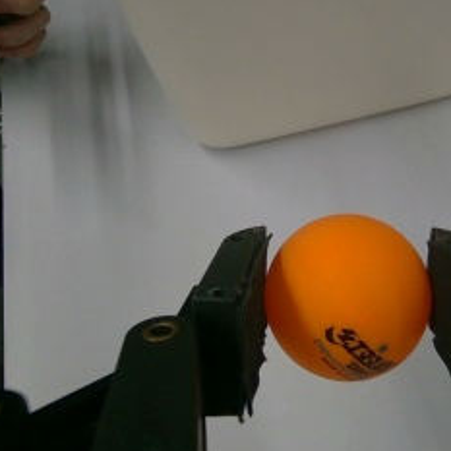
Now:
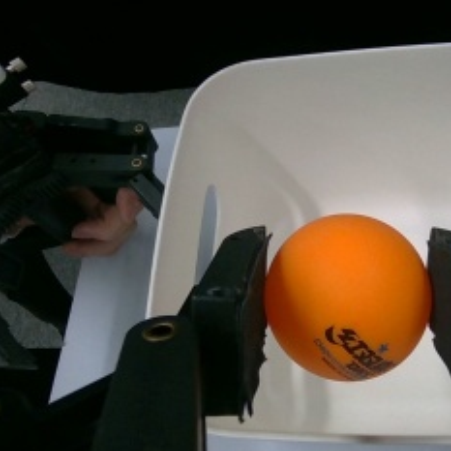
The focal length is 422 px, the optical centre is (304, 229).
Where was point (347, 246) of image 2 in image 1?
moved
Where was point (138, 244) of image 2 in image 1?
[56, 59]
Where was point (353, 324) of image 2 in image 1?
moved
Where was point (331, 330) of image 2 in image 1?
moved
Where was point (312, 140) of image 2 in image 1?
out of view
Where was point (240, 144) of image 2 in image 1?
out of view
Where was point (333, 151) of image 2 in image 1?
out of view
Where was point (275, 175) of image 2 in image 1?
out of view
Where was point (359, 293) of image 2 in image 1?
moved
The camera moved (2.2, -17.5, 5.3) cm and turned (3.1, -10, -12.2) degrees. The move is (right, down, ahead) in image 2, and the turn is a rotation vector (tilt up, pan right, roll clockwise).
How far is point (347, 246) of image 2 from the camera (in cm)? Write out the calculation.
In image 1: it moved, so can't triangulate
Estimated depth ≈ 8.7 cm
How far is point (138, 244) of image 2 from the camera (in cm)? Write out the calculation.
In image 1: (56, 59)
Lens distortion: small
Corrected for the turn = (56, 59) rotated by (-3.1, 10, 12.2) degrees = (184, 60)
Shift in y = 60 - 244 = -184 px
Pixels from centre = 60 - 229 = -169 px
Depth = (focal length * move down - pixels from centre * move ahead) / shift = (422 * (-17.5) - (-169) * 5.3) / (-184) = (-7385 - (-895.7)) / (-184) = -6489.3 / (-184) = 35.3 cm
